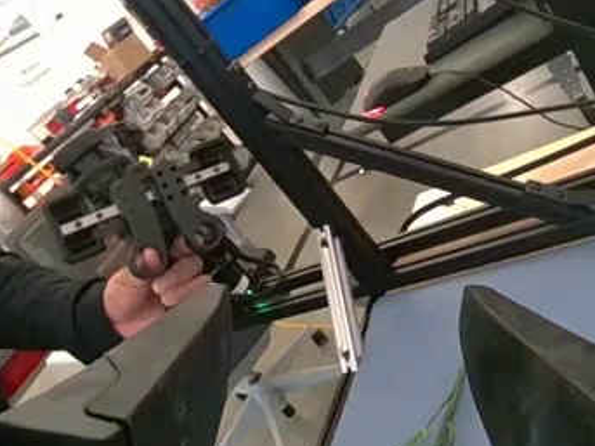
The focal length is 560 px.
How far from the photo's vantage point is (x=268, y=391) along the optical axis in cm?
197.1

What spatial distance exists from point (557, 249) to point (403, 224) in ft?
0.656

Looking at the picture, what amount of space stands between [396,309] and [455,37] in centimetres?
49.9

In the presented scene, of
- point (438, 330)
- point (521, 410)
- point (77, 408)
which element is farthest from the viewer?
point (438, 330)

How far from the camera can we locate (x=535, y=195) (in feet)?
1.606

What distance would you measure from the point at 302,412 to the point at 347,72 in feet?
6.537

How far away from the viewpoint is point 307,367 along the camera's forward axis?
6.748ft

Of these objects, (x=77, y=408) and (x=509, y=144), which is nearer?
(x=77, y=408)

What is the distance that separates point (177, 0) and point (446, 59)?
502 millimetres

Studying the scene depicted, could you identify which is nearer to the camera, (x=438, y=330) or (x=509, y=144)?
(x=438, y=330)

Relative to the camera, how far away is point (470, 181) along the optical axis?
0.499m

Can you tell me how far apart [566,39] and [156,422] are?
0.832m

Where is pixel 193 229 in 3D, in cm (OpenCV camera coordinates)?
(-7.8, 0.5, 42.0)

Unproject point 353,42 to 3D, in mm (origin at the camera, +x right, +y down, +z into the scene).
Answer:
(318, -1033, 3188)

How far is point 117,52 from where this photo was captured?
3.580m

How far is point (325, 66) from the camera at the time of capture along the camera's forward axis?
3.156 m

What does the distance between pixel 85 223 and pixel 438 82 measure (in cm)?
59.3

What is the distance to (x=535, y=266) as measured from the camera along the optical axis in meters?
0.504

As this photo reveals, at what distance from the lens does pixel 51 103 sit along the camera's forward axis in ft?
13.646

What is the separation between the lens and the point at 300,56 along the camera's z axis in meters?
3.097

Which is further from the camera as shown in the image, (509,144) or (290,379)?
(290,379)

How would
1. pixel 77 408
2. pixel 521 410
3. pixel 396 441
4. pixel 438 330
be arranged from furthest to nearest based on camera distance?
pixel 438 330, pixel 396 441, pixel 521 410, pixel 77 408

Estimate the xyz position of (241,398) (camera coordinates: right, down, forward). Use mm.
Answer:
(-211, 666, 2132)
